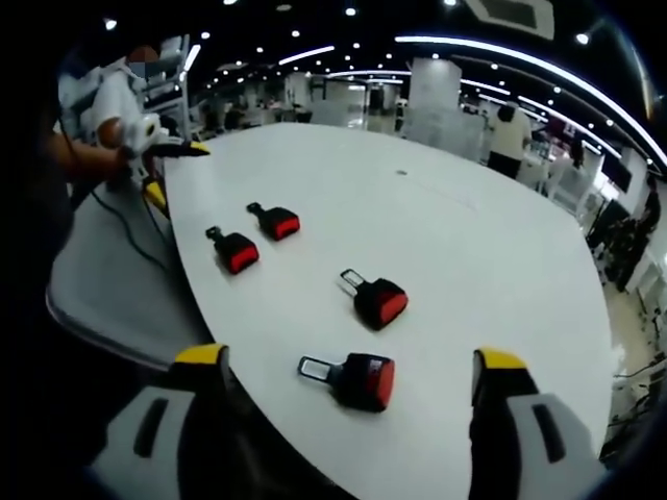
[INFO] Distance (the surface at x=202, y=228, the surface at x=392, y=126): 474.0 centimetres
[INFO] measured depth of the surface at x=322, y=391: 17.9 centimetres
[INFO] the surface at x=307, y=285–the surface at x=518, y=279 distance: 35.6 centimetres
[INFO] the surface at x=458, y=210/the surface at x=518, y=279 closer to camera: the surface at x=518, y=279
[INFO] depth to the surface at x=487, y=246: 36.3 centimetres
